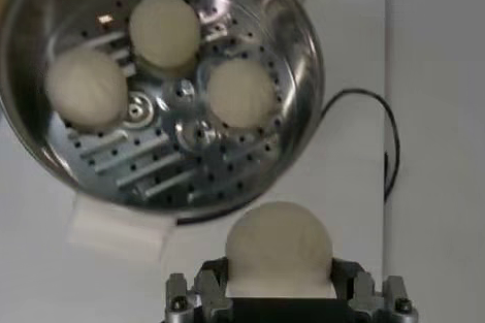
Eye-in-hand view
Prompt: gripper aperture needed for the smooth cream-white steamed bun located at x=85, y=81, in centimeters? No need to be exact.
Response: The smooth cream-white steamed bun located at x=85, y=81 measures 7cm across.

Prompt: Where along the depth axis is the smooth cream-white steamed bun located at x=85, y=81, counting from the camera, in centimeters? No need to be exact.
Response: The estimated depth of the smooth cream-white steamed bun located at x=85, y=81 from the camera is 32cm.

